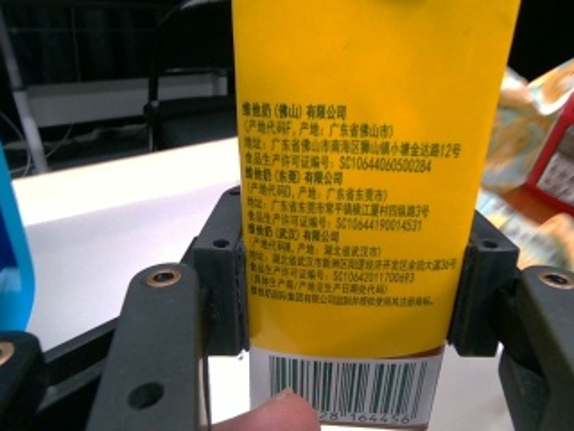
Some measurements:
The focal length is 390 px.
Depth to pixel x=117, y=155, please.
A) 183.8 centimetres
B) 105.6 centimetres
A
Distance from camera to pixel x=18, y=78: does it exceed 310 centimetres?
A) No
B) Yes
A
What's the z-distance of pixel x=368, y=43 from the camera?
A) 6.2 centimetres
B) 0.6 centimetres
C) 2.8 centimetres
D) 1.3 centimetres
A
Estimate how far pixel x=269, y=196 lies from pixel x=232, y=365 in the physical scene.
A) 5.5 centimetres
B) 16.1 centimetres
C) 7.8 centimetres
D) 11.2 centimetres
B
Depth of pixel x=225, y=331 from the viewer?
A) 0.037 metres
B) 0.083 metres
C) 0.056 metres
B
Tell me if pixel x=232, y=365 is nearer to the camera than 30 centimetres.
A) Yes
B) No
A
